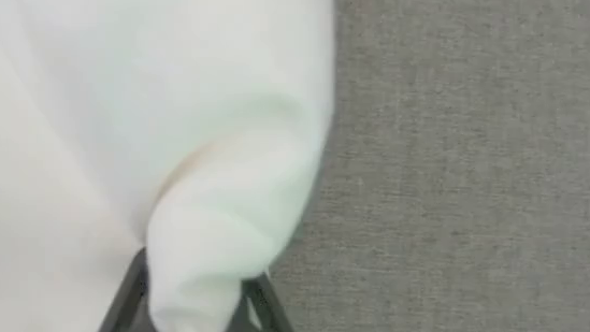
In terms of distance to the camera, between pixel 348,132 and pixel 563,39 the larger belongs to pixel 563,39.
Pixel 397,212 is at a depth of 17cm.
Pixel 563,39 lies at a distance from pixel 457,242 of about 8cm.
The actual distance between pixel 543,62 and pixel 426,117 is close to 5cm.
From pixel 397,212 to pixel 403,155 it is 2cm.
